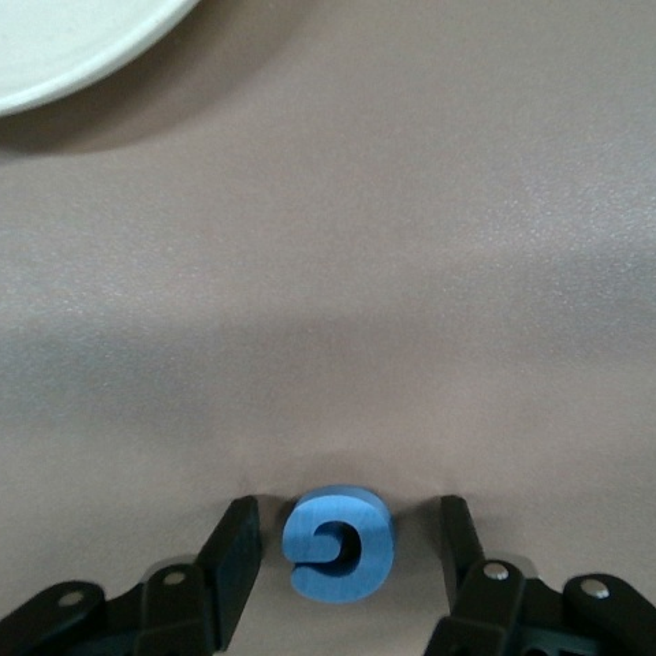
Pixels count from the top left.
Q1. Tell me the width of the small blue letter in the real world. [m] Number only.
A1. 0.031

